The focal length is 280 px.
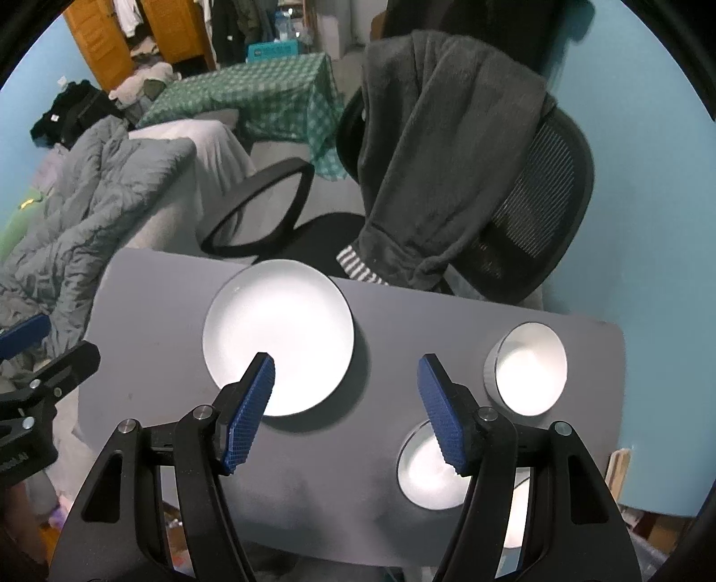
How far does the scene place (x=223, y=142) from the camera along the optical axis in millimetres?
939

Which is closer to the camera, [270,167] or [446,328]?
[446,328]

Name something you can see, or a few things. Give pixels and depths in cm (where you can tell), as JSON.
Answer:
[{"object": "white plate", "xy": [278, 336], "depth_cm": 31.6}, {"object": "white bowl", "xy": [528, 367], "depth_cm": 28.8}, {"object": "black office chair", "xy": [556, 186], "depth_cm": 26.5}, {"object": "grey quilt", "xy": [90, 188]}, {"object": "grey table", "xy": [148, 304], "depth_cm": 34.4}, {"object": "blue wall", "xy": [649, 224]}]

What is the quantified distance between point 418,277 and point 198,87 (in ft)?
5.44

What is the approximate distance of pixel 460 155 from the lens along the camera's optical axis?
1.127 ft

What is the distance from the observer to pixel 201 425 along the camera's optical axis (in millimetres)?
67

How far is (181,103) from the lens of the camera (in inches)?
41.93

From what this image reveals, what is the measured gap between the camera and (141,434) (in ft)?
0.20

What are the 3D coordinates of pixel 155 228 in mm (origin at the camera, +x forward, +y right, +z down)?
(707, -609, -196)

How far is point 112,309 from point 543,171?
0.69m

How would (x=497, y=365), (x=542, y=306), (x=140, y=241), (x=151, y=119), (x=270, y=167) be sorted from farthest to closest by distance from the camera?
(x=151, y=119) > (x=140, y=241) > (x=542, y=306) > (x=270, y=167) > (x=497, y=365)

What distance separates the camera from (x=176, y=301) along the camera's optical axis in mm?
345

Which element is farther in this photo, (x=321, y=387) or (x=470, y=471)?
(x=321, y=387)

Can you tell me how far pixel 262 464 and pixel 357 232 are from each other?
49.4cm

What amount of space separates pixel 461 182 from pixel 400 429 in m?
0.35

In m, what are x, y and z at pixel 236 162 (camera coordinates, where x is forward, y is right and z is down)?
(1.053, -0.486, -0.562)

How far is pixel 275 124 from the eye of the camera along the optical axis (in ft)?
4.04

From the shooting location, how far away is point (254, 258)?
61.0cm
